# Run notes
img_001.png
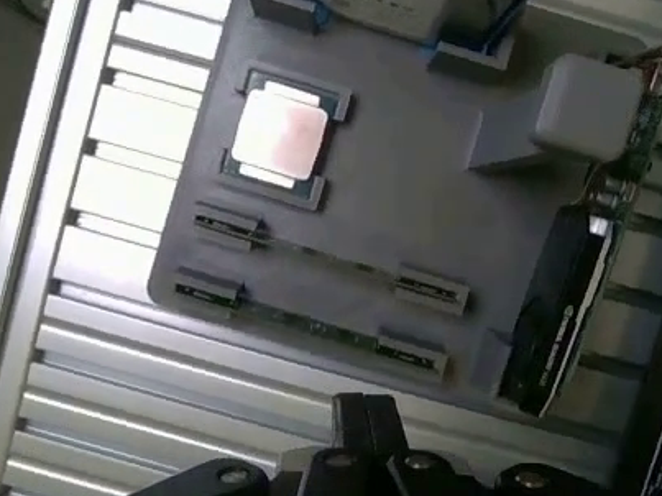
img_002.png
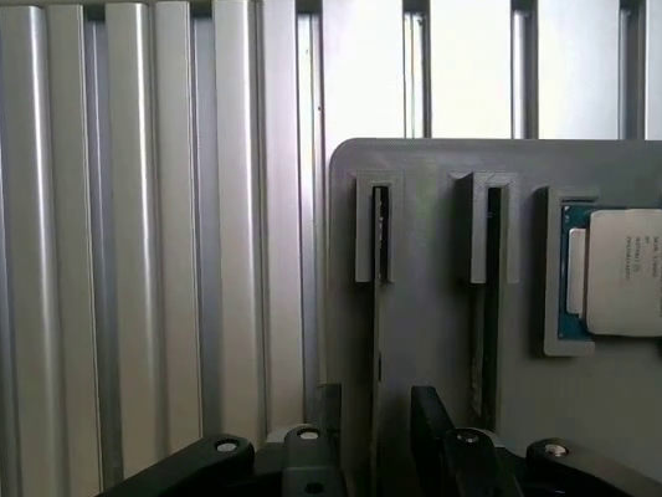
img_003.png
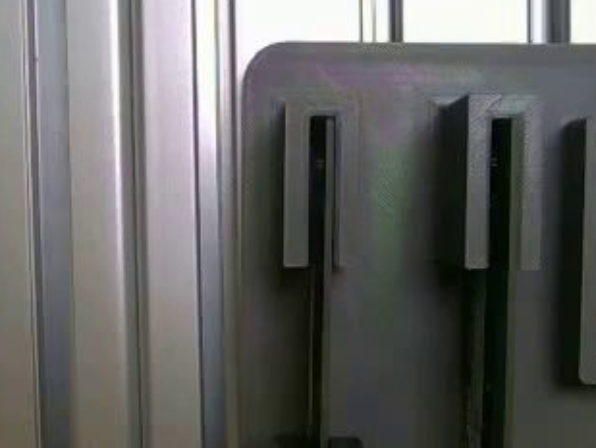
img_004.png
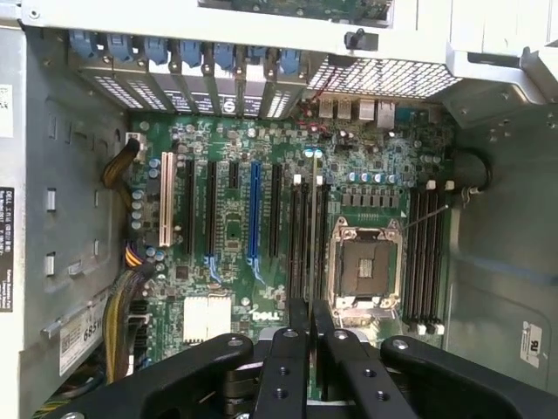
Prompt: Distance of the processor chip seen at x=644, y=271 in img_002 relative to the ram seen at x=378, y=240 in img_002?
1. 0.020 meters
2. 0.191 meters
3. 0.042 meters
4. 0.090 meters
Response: 4

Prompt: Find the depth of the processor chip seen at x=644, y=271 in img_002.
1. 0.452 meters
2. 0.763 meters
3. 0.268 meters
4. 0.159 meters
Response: 4

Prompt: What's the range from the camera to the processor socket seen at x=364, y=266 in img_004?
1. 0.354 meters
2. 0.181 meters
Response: 1

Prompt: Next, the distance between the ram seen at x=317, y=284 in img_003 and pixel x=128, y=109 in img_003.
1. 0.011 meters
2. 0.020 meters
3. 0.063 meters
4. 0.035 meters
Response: 3

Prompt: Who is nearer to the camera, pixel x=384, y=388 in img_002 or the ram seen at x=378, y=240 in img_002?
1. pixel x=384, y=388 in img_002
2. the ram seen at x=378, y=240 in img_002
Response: 2

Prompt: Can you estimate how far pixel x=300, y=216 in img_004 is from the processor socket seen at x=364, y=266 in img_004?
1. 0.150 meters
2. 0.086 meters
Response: 2

